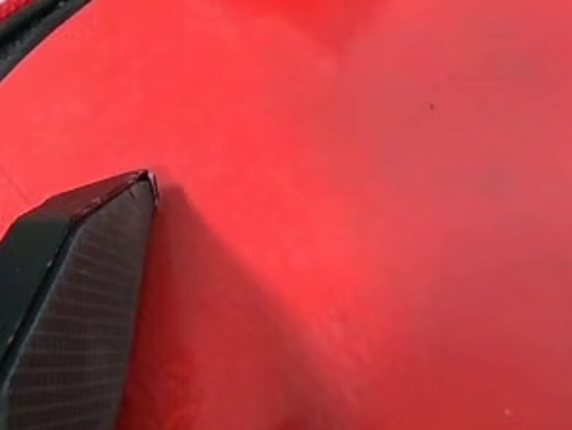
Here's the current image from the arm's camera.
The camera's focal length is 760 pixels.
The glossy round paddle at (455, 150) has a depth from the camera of 4.3 inches.
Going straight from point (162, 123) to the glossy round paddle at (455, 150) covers 1.7 inches.
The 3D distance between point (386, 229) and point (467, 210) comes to 0.5 inches.
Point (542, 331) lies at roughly 3.9 inches from the camera.
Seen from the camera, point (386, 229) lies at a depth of 4.1 inches.
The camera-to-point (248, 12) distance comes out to 4.6 inches.
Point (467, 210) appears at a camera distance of 4.1 inches.
